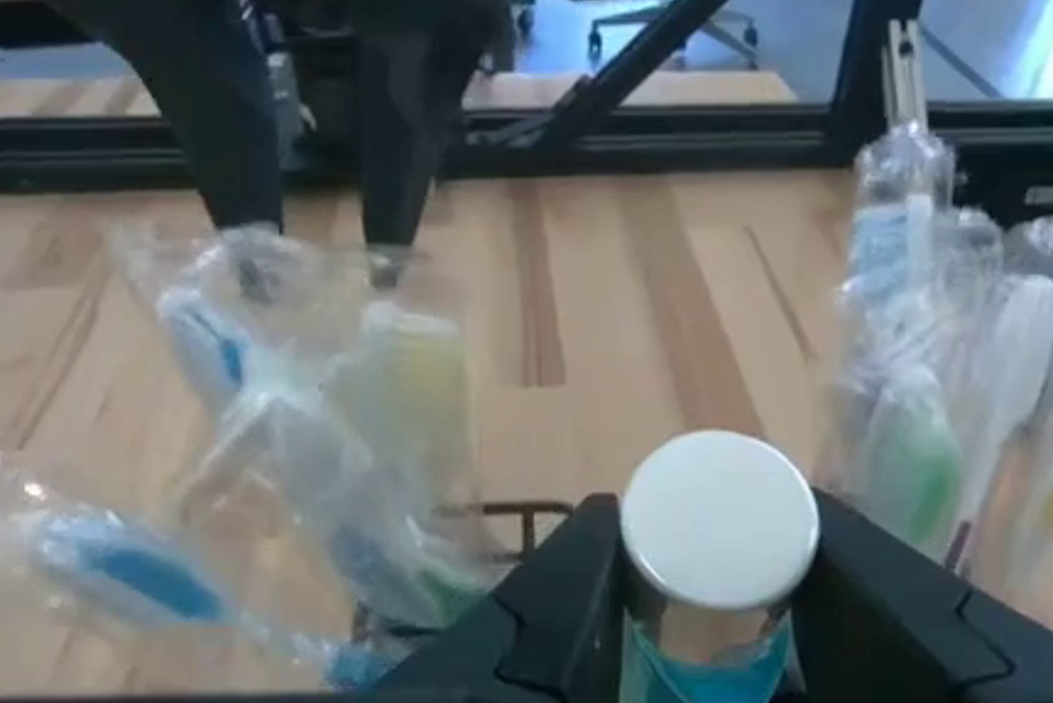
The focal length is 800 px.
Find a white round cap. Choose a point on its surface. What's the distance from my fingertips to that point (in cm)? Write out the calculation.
Where the fingertips would meet: at (710, 508), depth ~ 11.0 cm
White round cap: at (716, 505), depth ~ 9.2 cm
Forward = object depth - fingertip depth = 9.2 - 11.0 = -1.8 cm
Right of the fingertips ~ -0.1 cm
Down from the fingertips ~ -0.3 cm
Straight-line distance = sqrt(forward**2 + right**2 + down**2) = sqrt((-1.8)**2 + (-0.1)**2 + (-0.3)**2) = 1.8 cm
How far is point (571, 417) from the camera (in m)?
0.38
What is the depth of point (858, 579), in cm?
7.7
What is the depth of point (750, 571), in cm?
8.7
